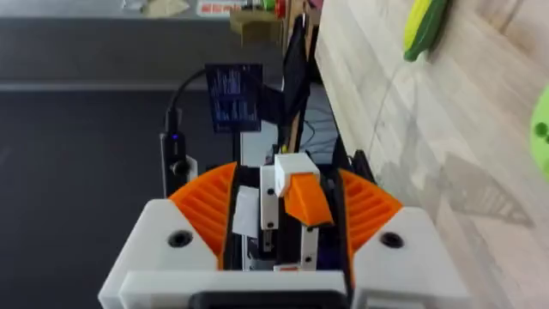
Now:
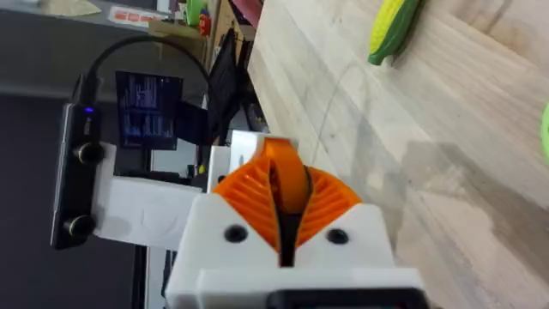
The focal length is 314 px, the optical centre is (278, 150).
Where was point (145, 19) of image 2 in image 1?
[227, 8]
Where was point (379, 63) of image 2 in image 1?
[415, 59]
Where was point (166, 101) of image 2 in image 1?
[249, 87]
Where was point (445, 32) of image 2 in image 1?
[470, 30]
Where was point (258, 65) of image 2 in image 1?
[323, 52]
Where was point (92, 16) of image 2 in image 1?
[183, 14]
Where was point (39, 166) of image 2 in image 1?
[153, 150]
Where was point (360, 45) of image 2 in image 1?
[403, 39]
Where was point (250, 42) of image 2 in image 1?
[316, 27]
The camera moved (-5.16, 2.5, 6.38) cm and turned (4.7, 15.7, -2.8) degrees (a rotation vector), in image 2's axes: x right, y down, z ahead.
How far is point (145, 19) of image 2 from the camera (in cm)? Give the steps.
In image 1: (227, 8)
Lens distortion: small
Without the rotation = (227, 8) rotated by (-4.7, -15.7, 2.8) degrees = (143, 23)
Shift in y = 23 - 19 = 4 px, too small to triangulate
Depth ~ 340.8 cm
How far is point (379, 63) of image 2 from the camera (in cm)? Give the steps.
In image 1: (415, 59)
Lens distortion: small
Without the rotation = (415, 59) rotated by (-4.7, -15.7, 2.8) degrees = (323, 96)
Shift in x = 323 - 379 = -56 px
Pixels from centre = 323 - 278 = 45 px
Depth = (focal length * move right - pixels from centre * move ahead) / shift = (314 * (-5.16) - 45 * 6.38) / (-56) = (-1620.24 - 287.1) / (-56) = -1907.34 / (-56) = 34.1 cm
